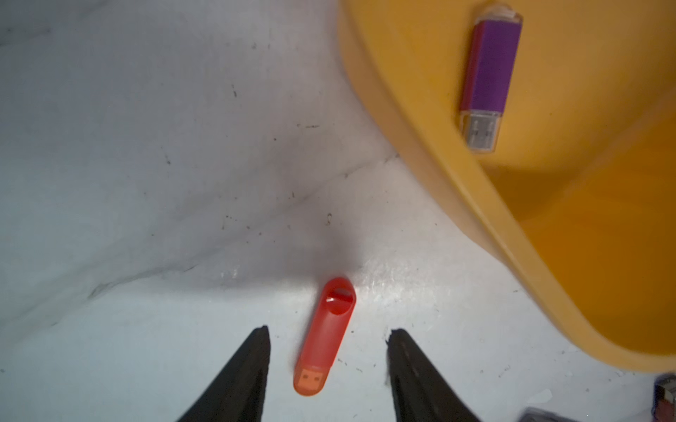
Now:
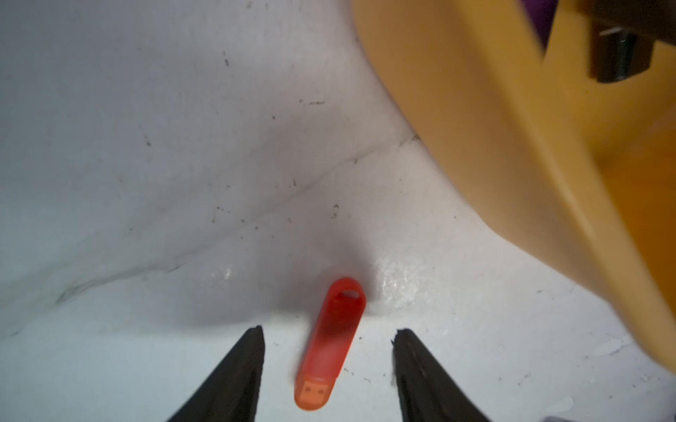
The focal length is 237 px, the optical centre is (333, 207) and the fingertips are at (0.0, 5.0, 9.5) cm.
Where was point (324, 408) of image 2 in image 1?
[320, 393]
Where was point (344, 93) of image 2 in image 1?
[335, 117]
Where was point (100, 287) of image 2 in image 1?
[125, 285]
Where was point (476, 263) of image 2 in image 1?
[456, 265]
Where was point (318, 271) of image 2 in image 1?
[314, 271]
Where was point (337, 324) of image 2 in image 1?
[331, 319]
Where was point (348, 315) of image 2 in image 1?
[340, 311]
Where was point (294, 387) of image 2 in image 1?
[293, 375]
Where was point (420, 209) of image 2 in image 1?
[404, 217]
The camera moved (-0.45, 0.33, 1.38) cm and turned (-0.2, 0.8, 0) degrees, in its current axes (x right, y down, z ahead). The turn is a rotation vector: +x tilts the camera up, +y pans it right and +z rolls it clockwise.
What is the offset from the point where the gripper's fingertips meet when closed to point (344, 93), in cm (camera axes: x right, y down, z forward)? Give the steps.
Same point in image 1: (335, 117)
Lens distortion: small
Corrected for the turn = (335, 117) rotated by (0.2, -0.8, 0) degrees = (332, 116)
Parallax in y = 116 - 93 = 23 px
Pixels from centre = 116 - 207 = -91 px
Depth = (focal length * move down - pixels from centre * move ahead) / parallax = (237 * 0.33 - (-91) * 1.38) / 23 = (78.21 - (-125.58)) / 23 = 203.79 / 23 = 8.9 cm
Right of the camera ≈ 0.4 cm
Down from the camera ≈ -4.0 cm
From the fingertips = (right, down, depth) - fingertips = (0.4, -4.0, 8.9) - (0.0, 5.0, 9.5) = (0.4, -9.0, -0.6) cm
Between the fingers? no
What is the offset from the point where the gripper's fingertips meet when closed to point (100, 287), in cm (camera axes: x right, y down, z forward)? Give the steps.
Same point in image 1: (125, 285)
Lens distortion: small
Corrected for the turn = (125, 285) rotated by (0.2, -0.8, 0) degrees = (119, 285)
Parallax in x = 119 - 100 = 19 px
Pixels from centre = 119 - 333 = -214 px
Depth = (focal length * move right - pixels from centre * move ahead) / parallax = (237 * (-0.45) - (-214) * 1.38) / 19 = (-106.65 - (-295.32)) / 19 = 188.67 / 19 = 9.9 cm
Right of the camera ≈ -9.8 cm
Down from the camera ≈ 3.1 cm
From the fingertips = (right, down, depth) - fingertips = (-9.8, 3.1, 9.9) - (0.0, 5.0, 9.5) = (-9.8, -1.9, 0.4) cm
Between the fingers? no
